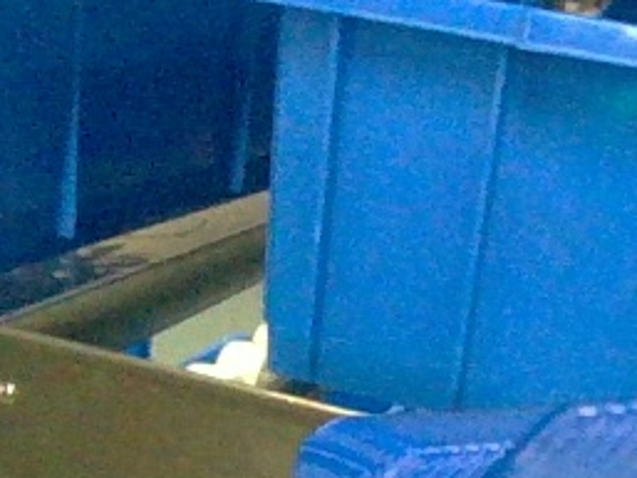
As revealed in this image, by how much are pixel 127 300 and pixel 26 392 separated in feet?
0.266

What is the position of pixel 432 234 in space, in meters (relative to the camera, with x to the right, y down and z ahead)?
(0.046, -0.002, 0.408)

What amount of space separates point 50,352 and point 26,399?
0.103 feet

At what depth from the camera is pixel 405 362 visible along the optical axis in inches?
16.54

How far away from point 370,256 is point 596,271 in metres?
0.094

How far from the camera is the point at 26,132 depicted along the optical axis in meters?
0.520

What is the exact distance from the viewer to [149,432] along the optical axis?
16.10 inches

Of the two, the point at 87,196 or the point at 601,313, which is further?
the point at 87,196

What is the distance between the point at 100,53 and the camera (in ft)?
1.822

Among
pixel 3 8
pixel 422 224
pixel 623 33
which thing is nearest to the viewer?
pixel 623 33

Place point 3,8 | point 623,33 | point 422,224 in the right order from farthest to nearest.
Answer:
point 3,8, point 422,224, point 623,33

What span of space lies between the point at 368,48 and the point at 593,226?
4.35 inches

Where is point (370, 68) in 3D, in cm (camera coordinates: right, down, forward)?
(2.1, -6.6, 40.4)

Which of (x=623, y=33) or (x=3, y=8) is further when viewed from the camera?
(x=3, y=8)

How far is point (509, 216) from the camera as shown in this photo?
39.2 cm

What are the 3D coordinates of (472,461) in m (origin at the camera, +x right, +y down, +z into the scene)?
(0.012, 0.018, 0.079)

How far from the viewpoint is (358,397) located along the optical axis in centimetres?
43.6

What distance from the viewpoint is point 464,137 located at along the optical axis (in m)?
0.393

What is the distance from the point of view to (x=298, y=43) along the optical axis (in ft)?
1.356

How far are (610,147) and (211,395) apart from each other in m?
0.177

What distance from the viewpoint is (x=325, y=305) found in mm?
432

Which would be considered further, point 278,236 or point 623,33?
point 278,236

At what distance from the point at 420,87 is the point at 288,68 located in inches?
2.14
